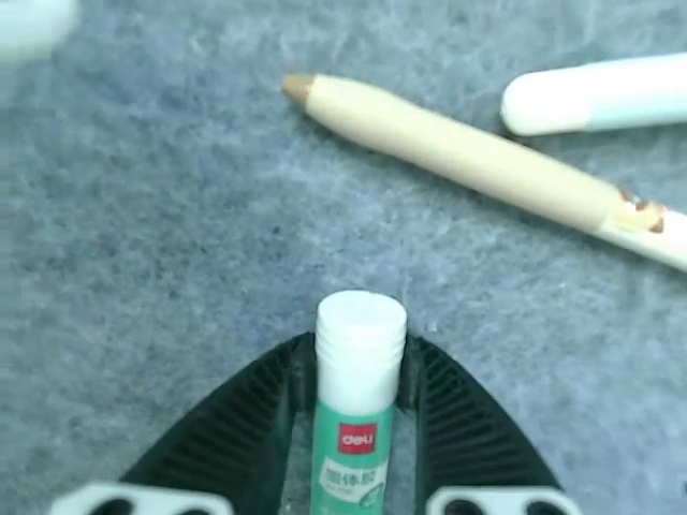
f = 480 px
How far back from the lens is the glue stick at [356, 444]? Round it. Depth: 11 cm.
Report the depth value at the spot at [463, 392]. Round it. It's 10 cm away.
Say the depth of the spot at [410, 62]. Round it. Roughly 9 cm from the viewpoint.
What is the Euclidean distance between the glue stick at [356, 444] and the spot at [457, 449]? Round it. 3 cm or so.
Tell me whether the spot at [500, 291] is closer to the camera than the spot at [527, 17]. No.
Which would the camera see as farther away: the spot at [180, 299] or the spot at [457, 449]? My answer is the spot at [180, 299].
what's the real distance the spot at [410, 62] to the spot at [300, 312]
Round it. They're about 6 cm apart.
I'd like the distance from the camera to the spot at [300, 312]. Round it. 12 cm from the camera.
